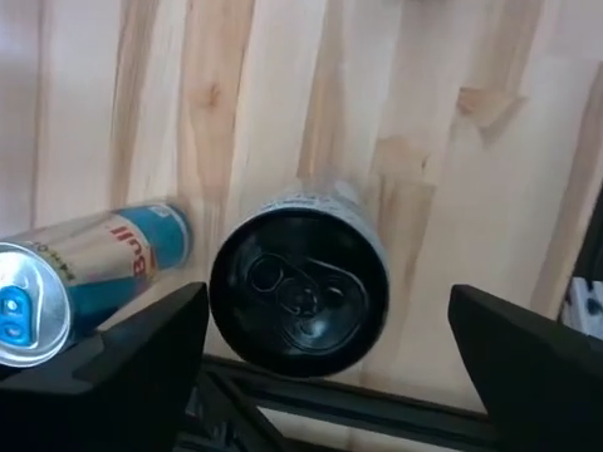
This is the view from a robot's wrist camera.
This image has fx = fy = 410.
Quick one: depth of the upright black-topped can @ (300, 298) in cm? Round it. I'd say 12 centimetres.
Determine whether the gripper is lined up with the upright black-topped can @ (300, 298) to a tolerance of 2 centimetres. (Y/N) Y
